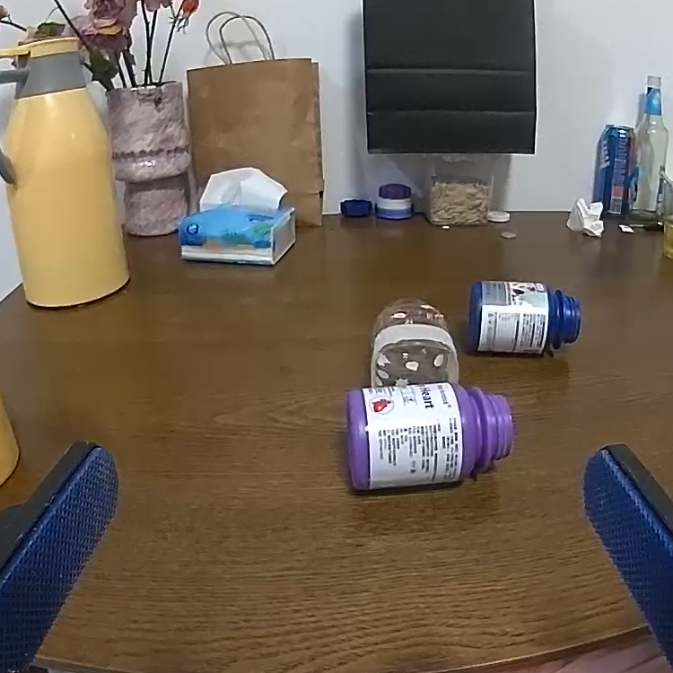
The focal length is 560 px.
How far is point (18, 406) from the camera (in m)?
0.408
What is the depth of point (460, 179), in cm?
83.1
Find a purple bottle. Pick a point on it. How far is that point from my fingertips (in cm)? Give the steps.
Where the fingertips would meet: at (346, 432), depth ≈ 13.1 cm
Purple bottle: at (420, 434), depth ≈ 30.9 cm
Ahead = object depth - fingertip depth = 30.9 - 13.1 = 17.8 cm
Right of the fingertips ≈ 4.2 cm
Down from the fingertips ≈ 5.0 cm
Total distance = √(ahead² + right² + down²) = √(17.8² + 4.2² + 5.0²) = 19.0 cm
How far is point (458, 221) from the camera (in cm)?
86.1
